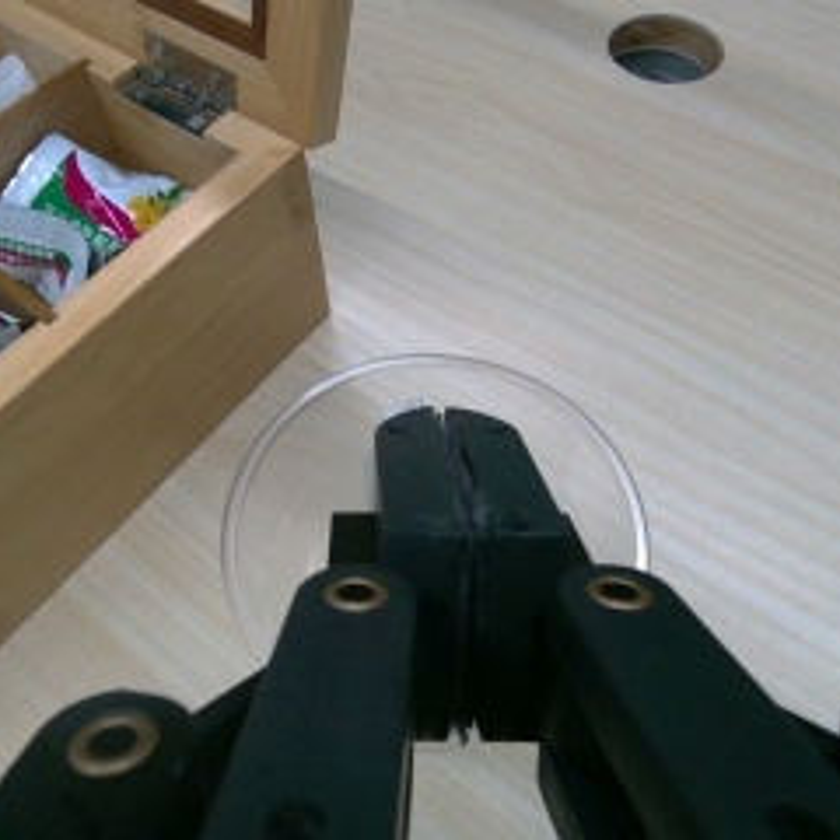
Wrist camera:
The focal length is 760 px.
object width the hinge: 0.02 metres
